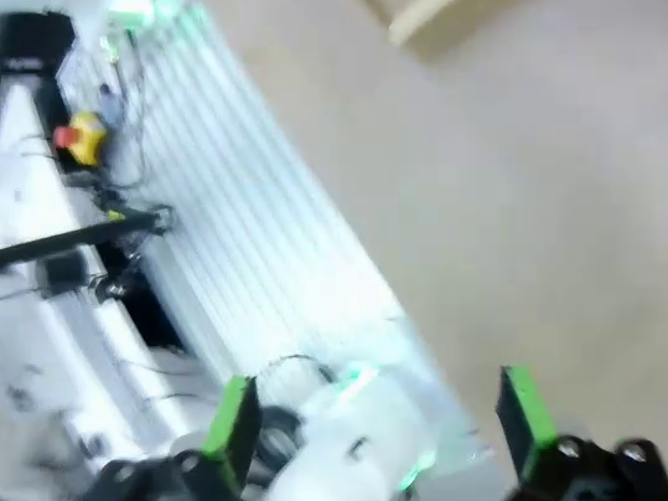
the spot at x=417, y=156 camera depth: 14.6 inches
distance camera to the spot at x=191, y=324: 30.9 inches
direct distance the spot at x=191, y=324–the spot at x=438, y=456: 19.0 inches
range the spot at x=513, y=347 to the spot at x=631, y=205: 6.3 inches
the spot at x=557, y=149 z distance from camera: 12.3 inches
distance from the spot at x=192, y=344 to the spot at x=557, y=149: 27.5 inches
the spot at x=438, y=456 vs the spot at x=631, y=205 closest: the spot at x=631, y=205
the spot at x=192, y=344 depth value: 31.3 inches
